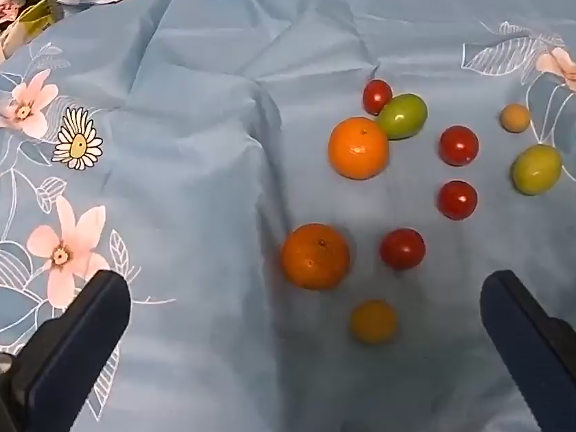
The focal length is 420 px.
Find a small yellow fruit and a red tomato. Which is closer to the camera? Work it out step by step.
Small yellow fruit: at (375, 317), depth ≈ 22.9 cm
Red tomato: at (402, 249), depth ≈ 25.6 cm
Comparison: 22.9 < 25.6
Closer: small yellow fruit
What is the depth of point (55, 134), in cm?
35.3
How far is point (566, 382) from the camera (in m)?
0.06
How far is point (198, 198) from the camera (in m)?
0.30
